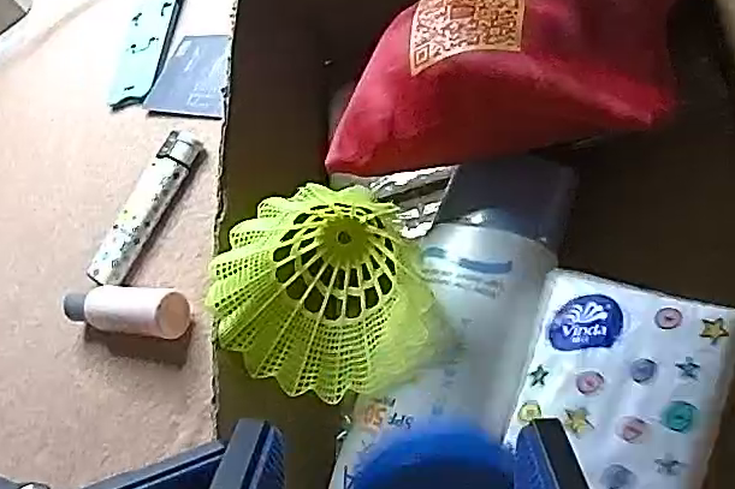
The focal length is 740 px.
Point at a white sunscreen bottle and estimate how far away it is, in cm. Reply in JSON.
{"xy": [475, 281], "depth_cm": 21.5}
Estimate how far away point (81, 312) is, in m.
0.331
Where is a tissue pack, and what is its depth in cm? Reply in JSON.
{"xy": [632, 377], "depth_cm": 18.1}
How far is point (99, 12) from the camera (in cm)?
47.3
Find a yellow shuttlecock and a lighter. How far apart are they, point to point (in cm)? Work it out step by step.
Yellow shuttlecock: at (320, 305), depth ≈ 22.3 cm
Lighter: at (146, 221), depth ≈ 34.5 cm
Difference in the image plane ≈ 10.4 cm
Depth difference = 34.5 − 22.3 = 12.2 cm
Total distance = √(difference in the image plane² + depth difference²) = √(10.4² + 12.2²) = 16.0 cm
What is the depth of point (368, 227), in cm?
22.0
